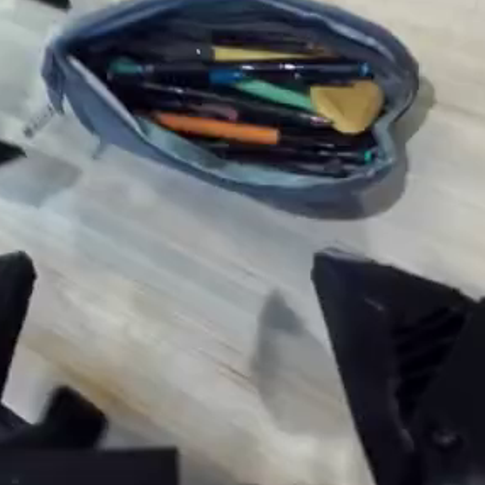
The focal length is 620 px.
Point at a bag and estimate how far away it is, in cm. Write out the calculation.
Position in the image: (200, 2)
Edge pixels: (66, 28), (390, 133)
Size in the image = sqrt((390 - 66)^2 + (133 - 28)^2) = 341 px
Physical size: about 19.2 cm
Depth = focal length * physical size / size in the image = 620 * 19.2 / 341 = 34.9 cm
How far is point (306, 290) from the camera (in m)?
0.385
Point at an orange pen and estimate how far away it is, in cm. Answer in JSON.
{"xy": [250, 133], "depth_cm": 37.0}
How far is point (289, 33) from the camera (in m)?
0.365
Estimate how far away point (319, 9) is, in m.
0.297
